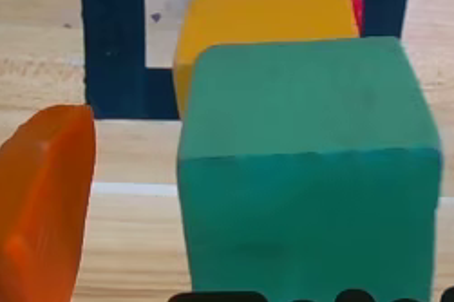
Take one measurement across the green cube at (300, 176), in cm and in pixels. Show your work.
Physical span ≈ 4.1 cm
Edges: (180, 183), (440, 170)
Apparent span = √((440 - 180)² + (183 - 170)²) = 260 px
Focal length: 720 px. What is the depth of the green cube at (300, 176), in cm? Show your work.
Distance = focal length · physical span / apparent span = 720 · 4.1 / 260 = 11.4 cm
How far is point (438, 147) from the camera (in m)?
0.110
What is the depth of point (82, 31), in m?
0.227
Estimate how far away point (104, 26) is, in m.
0.226
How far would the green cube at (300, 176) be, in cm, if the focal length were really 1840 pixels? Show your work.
Distance = focal length · physical span / apparent span = 1840 · 4.1 / 260 = 29.0 cm
